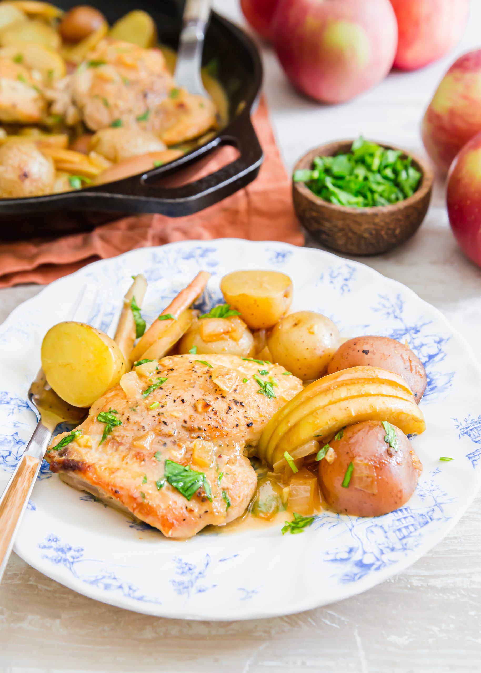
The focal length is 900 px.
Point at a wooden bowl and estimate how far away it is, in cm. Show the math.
Location: (361, 219)
Endpoints: (294, 204), (423, 217)
Span in pixels = √((423 - 294)² + (217 - 204)²) = 130 px
Real span ≈ 8.5 cm
Distance = focal length × real span / span in pixels = 900 × 8.5 / 130 = 58.8 cm
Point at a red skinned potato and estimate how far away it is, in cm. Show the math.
Location: (370, 470)
Endpoints: (324, 496), (410, 446)
Span in pixels = √((410 - 324)² + (496 - 446)²) = 99 px
Real span ≈ 4.5 cm
Distance = focal length × real span / span in pixels = 900 × 4.5 / 99 = 40.9 cm
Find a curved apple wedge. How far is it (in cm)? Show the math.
Location: (348, 417)
Endpoints: (275, 445), (417, 405)
Span in pixels = √((417 - 275)² + (445 - 405)²) = 148 px
Real span ≈ 6.8 cm
Distance = focal length × real span / span in pixels = 900 × 6.8 / 148 = 41.4 cm
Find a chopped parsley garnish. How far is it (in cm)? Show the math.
Location: (362, 177)
Endpoints: (294, 177), (420, 176)
Span in pixels = √((420 - 294)² + (177 - 176)²) = 126 px
Real span ≈ 8.5 cm
Distance = focal length × real span / span in pixels = 900 × 8.5 / 126 = 60.7 cm
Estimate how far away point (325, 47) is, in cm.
71.4
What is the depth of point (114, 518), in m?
0.411
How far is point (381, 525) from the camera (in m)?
0.394
